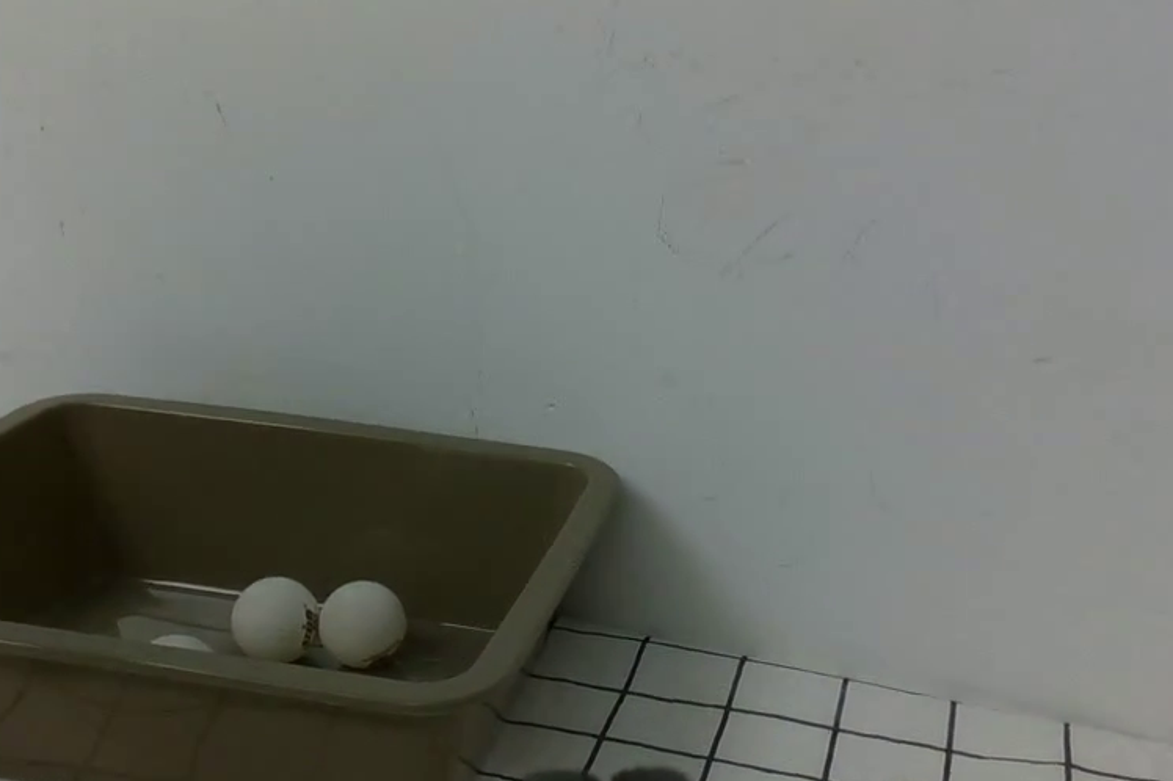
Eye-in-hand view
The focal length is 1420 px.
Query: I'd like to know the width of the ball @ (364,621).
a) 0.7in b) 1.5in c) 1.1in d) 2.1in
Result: b) 1.5in
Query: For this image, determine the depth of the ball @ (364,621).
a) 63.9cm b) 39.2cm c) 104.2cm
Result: a) 63.9cm
